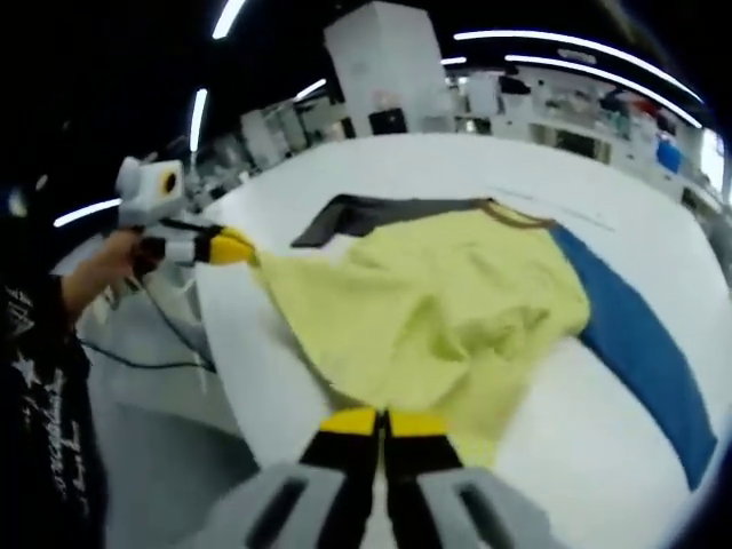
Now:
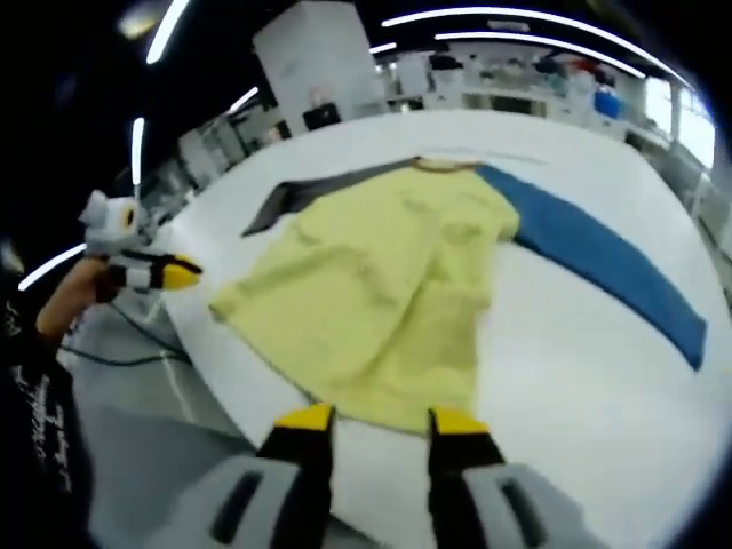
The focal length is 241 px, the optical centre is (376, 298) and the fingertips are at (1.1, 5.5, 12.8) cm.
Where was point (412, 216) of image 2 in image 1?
[477, 274]
